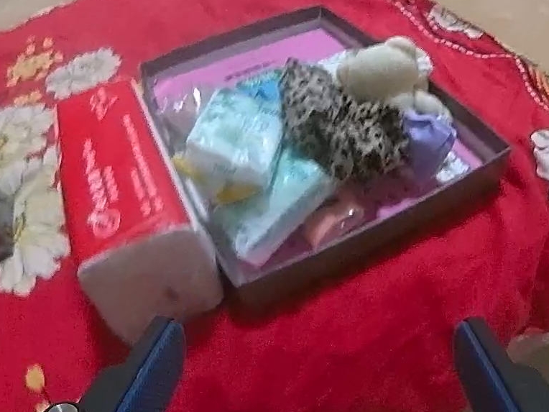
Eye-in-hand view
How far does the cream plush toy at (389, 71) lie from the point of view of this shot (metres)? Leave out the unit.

0.300

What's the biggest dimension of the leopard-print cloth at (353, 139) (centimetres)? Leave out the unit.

9.3

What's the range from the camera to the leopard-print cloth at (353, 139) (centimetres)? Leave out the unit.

28.0

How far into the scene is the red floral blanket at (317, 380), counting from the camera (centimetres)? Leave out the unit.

25.9

